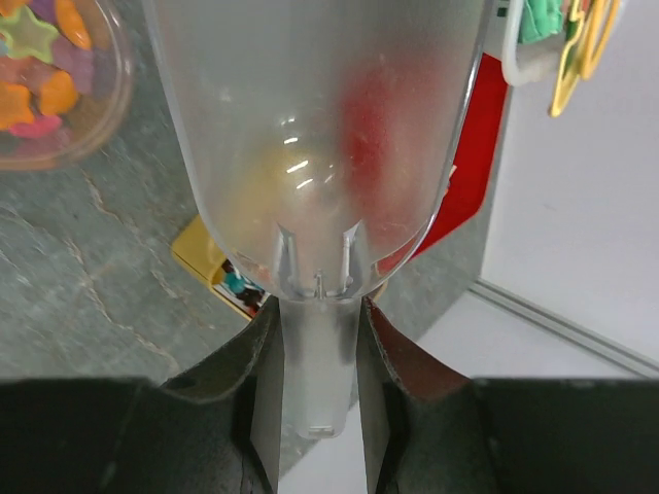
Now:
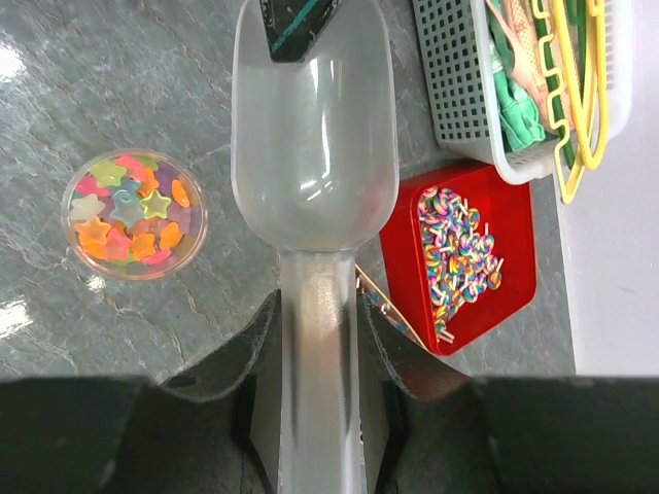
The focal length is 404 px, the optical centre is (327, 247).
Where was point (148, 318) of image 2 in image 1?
[28, 218]
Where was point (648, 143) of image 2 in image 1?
[621, 58]
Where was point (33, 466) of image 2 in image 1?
on the gripper
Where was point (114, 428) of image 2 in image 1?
on the gripper
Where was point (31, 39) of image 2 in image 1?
out of view
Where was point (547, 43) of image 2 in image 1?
out of view
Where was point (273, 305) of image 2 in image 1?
on the gripper
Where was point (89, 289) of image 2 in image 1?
out of view
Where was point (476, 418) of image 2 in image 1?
on the gripper
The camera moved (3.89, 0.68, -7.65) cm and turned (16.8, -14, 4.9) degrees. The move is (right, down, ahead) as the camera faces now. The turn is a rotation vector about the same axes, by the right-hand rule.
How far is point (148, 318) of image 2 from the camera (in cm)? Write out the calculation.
Match in image 1: (28, 218)
Lens distortion: small
Corrected for the turn = (28, 218) rotated by (-16.8, 14, -4.9) degrees = (157, 354)
Parallax in y = 354 - 318 = 36 px
Pixels from centre = 354 - 247 = 107 px
Depth = (focal length * move down - pixels from centre * move ahead) / parallax = (404 * 0.68 - 107 * (-7.65)) / 36 = (274.72 - (-818.55)) / 36 = 1093.27 / 36 = 30.4 cm
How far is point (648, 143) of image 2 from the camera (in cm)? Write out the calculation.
Match in image 1: (621, 58)
Lens distortion: small
Corrected for the turn = (621, 58) rotated by (-16.8, 14, -4.9) degrees = (744, 132)
Parallax in x = 744 - 648 = 96 px
Pixels from centre = 744 - 327 = 417 px
Depth = (focal length * move right - pixels from centre * move ahead) / parallax = (404 * 3.89 - 417 * (-7.65)) / 96 = (1571.56 - (-3190.05)) / 96 = 4761.61 / 96 = 49.6 cm
